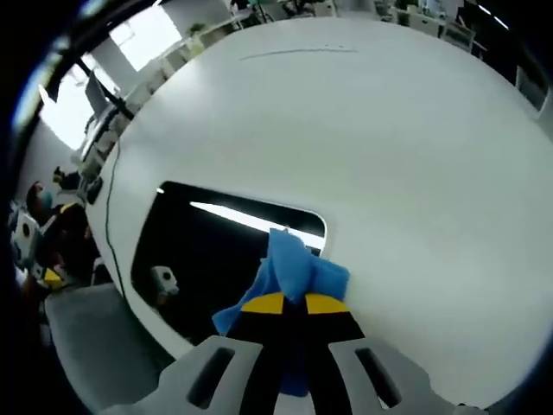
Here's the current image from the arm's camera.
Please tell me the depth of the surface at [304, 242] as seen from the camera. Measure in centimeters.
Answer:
Somewhere near 14.1 cm.
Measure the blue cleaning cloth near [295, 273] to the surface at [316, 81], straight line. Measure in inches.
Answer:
It's about 10.4 in.
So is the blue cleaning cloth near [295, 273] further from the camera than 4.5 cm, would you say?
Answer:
Yes
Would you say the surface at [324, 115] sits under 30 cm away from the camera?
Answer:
Yes
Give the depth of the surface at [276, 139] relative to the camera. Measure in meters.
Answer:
It's about 0.191 m away.
